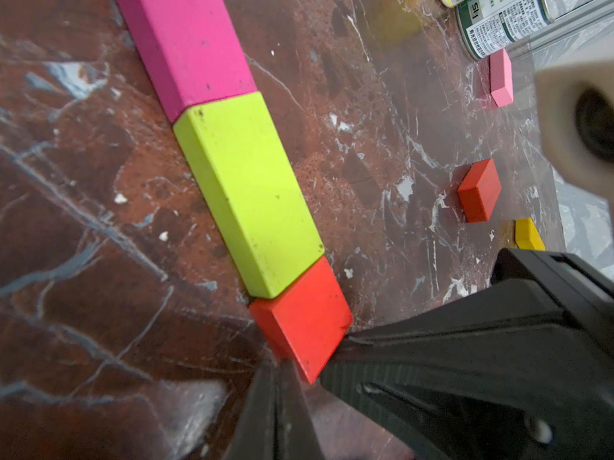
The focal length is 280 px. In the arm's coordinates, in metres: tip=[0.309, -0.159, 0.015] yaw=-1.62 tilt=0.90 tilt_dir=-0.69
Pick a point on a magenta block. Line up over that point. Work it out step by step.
Magenta block: at (172, 7)
Going straight down, the gripper lands at: (266, 370)
Gap right in the picture ≈ -0.046 m
Gap up in the picture ≈ 0.102 m
Picture right, in the arm's axes = (cos(yaw), sin(yaw)) = (cos(-1.62), sin(-1.62)) = (-0.049, -0.999)
Picture up, in the arm's axes = (-sin(yaw), cos(yaw)) = (0.999, -0.049)
Move = gap right * picture right + gap up * picture up = -0.046 * (-0.049, -0.999) + 0.102 * (0.999, -0.049) = (0.104, 0.041) m
New position = tip + move = (0.309, -0.159) + (0.104, 0.041) = (0.413, -0.118) m
Distance to move = sqrt(0.104^2 + 0.041^2) = 0.112 m
Lined up before moving (within 0.02 m)? 0.112 >= 0.02, so no
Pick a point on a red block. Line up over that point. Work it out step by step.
Red block: at (304, 320)
Going straight down, the gripper lands at: (266, 370)
Gap right in the picture ≈ 0.005 m
Gap up in the picture ≈ 0.017 m
Picture right, in the arm's axes = (cos(yaw), sin(yaw)) = (cos(-1.62), sin(-1.62)) = (-0.049, -0.999)
Picture up, in the arm's axes = (-sin(yaw), cos(yaw)) = (0.999, -0.049)
Move = gap right * picture right + gap up * picture up = 0.005 * (-0.049, -0.999) + 0.017 * (0.999, -0.049) = (0.017, -0.006) m
New position = tip + move = (0.309, -0.159) + (0.017, -0.006) = (0.326, -0.165) m
Distance to move = sqrt(0.017^2 + (-0.006)^2) = 0.018 m
Lined up before moving (within 0.02 m)? 0.018 < 0.02, so yes
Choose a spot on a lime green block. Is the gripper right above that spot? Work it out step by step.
Lime green block: at (227, 136)
Going straight down, the gripper lands at: (266, 370)
Gap right in the picture ≈ -0.028 m
Gap up in the picture ≈ 0.071 m
Picture right, in the arm's axes = (cos(yaw), sin(yaw)) = (cos(-1.62), sin(-1.62)) = (-0.049, -0.999)
Picture up, in the arm's axes = (-sin(yaw), cos(yaw)) = (0.999, -0.049)
Move = gap right * picture right + gap up * picture up = -0.028 * (-0.049, -0.999) + 0.071 * (0.999, -0.049) = (0.072, 0.024) m
New position = tip + move = (0.309, -0.159) + (0.072, 0.024) = (0.381, -0.135) m
Distance to move = sqrt(0.072^2 + 0.024^2) = 0.076 m
Lined up (within 0.02 m)? 0.076 >= 0.02, so no
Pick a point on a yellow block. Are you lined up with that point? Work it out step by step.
Yellow block: at (527, 236)
Going straight down, the gripper lands at: (266, 370)
Gap right in the picture ≈ 0.342 m
Gap up in the picture ≈ 0.074 m
Picture right, in the arm's axes = (cos(yaw), sin(yaw)) = (cos(-1.62), sin(-1.62)) = (-0.049, -0.999)
Picture up, in the arm's axes = (-sin(yaw), cos(yaw)) = (0.999, -0.049)
Move = gap right * picture right + gap up * picture up = 0.342 * (-0.049, -0.999) + 0.074 * (0.999, -0.049) = (0.057, -0.345) m
New position = tip + move = (0.309, -0.159) + (0.057, -0.345) = (0.366, -0.504) m
Distance to move = sqrt(0.057^2 + (-0.345)^2) = 0.350 m
Lined up (within 0.02 m)? 0.350 >= 0.02, so no
